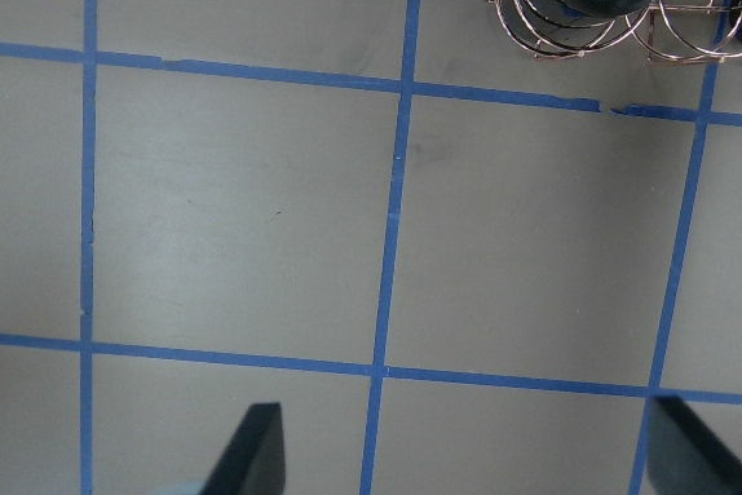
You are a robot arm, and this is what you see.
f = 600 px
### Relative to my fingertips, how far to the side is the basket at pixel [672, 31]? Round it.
I'd say 18 cm right.

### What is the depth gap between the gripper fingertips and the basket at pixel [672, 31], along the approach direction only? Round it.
Around 29 cm to go.

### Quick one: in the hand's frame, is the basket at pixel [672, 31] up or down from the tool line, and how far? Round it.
Go 15 cm up.

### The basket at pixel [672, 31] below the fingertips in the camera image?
No.

